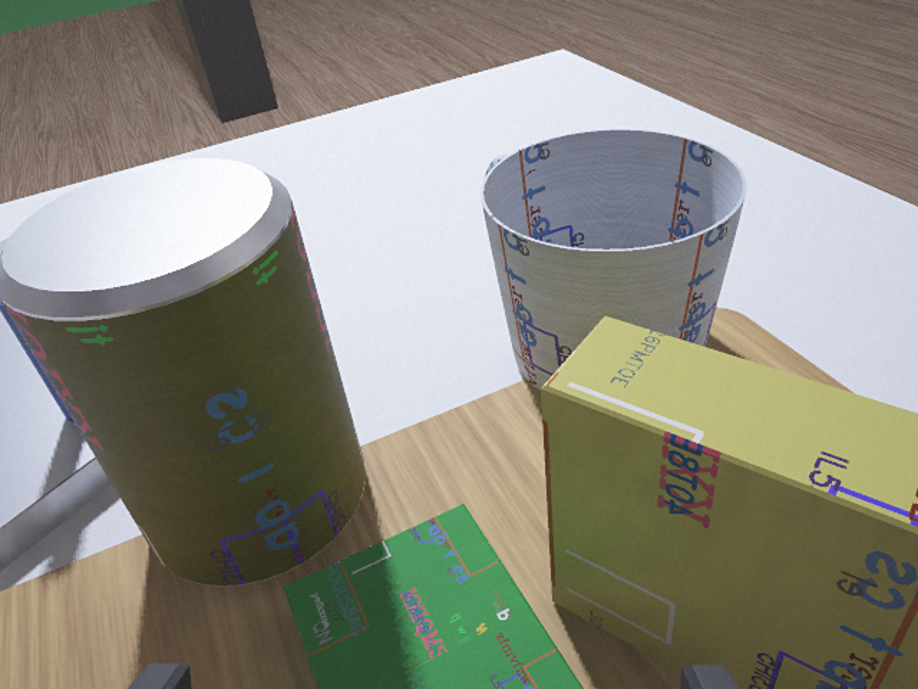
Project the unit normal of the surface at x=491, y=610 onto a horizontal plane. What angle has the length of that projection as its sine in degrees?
0
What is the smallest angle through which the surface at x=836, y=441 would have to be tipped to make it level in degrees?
0
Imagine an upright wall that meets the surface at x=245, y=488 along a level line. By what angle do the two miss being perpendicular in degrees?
90
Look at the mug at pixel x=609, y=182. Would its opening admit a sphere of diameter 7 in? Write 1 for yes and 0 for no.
0
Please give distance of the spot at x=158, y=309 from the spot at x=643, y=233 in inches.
8
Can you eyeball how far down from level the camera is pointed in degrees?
38
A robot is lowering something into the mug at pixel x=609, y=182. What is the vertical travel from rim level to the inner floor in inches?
3
